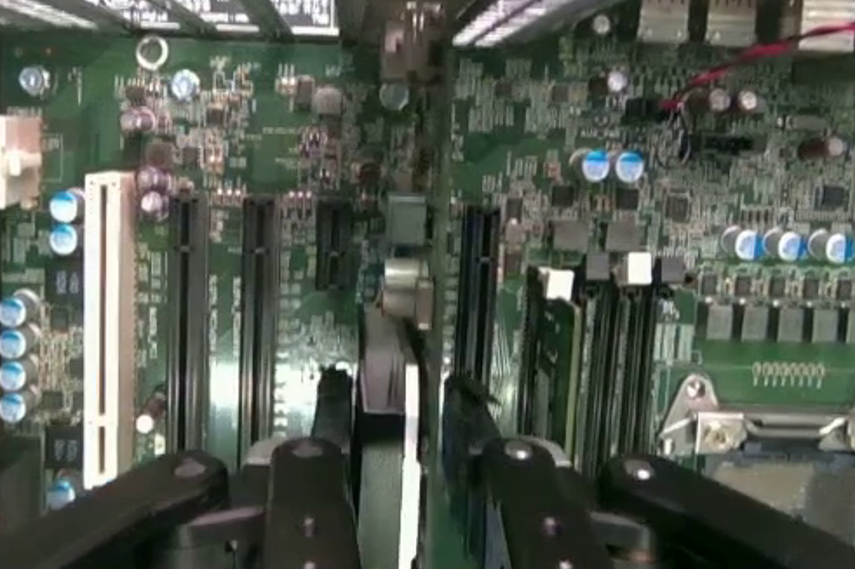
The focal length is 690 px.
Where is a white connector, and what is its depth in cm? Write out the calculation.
Pixel: (108, 298)
Opposite edges: (85, 329), (135, 329)
Size in the image = 135 − 85 = 50 px
Real size ≈ 1.4 cm
Depth = focal length × real size ÷ size in the image = 690 × 1.4 ÷ 50 = 19.3 cm
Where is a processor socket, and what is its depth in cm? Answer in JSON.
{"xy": [779, 430], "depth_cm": 20.1}
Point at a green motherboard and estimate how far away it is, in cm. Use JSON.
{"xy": [284, 133], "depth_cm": 19.3}
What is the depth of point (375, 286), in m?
0.197
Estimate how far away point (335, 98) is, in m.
0.192
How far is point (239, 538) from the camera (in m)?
0.092
